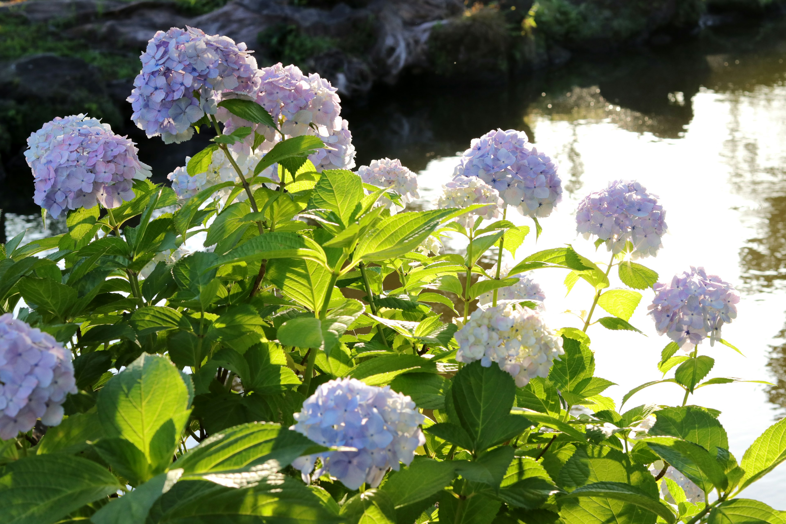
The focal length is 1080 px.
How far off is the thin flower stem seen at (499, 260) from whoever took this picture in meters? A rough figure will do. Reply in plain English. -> Approximately 1.5 m.
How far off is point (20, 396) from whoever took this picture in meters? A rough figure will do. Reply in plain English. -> Approximately 1.0 m.
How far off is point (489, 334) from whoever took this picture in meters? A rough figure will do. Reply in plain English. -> Approximately 1.2 m.
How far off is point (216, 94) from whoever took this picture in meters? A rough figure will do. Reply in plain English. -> Approximately 1.4 m.
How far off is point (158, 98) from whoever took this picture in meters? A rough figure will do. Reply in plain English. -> Approximately 1.4 m.
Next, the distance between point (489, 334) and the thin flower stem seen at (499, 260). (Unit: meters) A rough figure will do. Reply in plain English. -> roughly 0.3 m
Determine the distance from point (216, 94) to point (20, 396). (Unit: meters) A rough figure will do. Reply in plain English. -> Close to 0.5 m.
